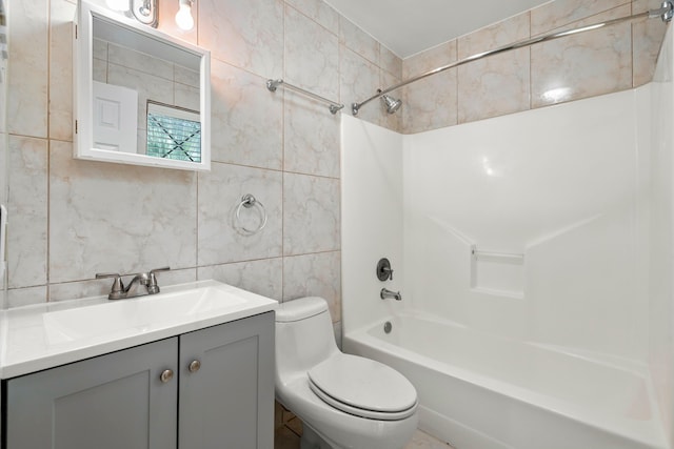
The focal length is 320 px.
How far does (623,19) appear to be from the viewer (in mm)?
1285

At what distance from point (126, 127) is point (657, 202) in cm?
221

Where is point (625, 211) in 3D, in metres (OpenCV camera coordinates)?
(1.53, -0.07, 1.67)

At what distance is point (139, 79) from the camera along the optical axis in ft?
3.83

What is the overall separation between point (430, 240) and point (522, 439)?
51.4 inches

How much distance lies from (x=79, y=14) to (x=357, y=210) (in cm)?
156

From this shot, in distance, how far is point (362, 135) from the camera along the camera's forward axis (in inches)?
84.0

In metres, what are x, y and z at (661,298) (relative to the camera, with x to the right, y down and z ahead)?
(1.31, 0.30, 1.27)

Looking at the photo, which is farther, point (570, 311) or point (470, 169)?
point (470, 169)

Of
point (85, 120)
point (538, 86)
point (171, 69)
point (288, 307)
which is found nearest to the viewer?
point (85, 120)

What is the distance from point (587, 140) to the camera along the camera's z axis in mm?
1772

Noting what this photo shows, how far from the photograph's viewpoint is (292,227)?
5.71 feet

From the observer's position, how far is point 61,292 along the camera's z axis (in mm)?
1050

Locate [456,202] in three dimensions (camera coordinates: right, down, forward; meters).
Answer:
(0.86, -0.16, 2.26)

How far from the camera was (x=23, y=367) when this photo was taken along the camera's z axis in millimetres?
637

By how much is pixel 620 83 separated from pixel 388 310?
190 cm

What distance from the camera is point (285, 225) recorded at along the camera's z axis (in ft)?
5.61

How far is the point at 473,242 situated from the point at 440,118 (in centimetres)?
96

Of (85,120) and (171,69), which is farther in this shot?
(171,69)

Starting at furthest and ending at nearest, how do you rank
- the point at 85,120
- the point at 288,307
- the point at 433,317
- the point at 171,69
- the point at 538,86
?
the point at 433,317, the point at 538,86, the point at 288,307, the point at 171,69, the point at 85,120

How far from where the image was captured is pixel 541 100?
6.34 feet

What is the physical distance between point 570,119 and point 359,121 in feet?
4.04

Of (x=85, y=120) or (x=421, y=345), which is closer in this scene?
(x=85, y=120)
